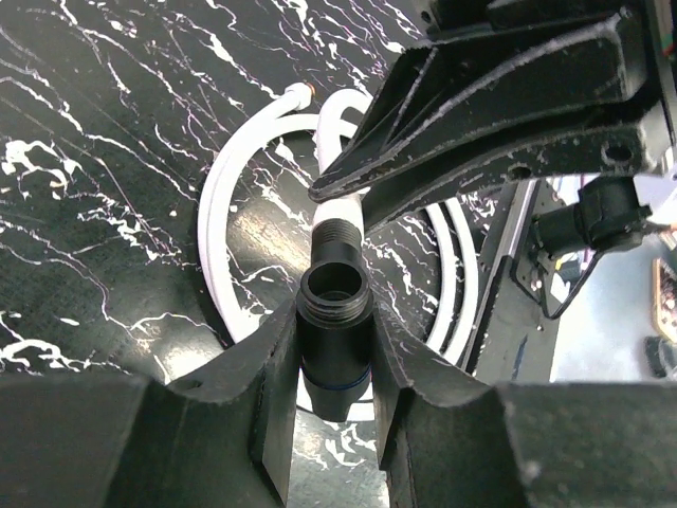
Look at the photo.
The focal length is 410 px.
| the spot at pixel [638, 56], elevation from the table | 280 mm |
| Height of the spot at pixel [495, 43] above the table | 246 mm |
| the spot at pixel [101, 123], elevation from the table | 0 mm |
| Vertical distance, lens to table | 313 mm |
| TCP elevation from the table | 186 mm |
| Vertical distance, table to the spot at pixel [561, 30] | 267 mm |
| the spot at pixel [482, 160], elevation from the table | 227 mm |
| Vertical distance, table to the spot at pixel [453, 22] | 226 mm |
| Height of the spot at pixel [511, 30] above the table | 253 mm |
